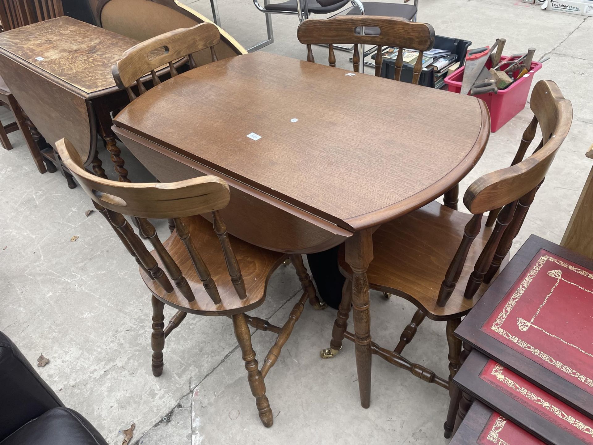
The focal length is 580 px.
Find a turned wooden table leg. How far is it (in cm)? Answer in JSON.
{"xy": [361, 307], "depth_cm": 166.0}
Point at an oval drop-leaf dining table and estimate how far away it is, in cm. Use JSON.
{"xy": [309, 153], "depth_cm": 163.0}
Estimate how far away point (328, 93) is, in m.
1.92
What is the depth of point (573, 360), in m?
1.38
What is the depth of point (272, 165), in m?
1.60
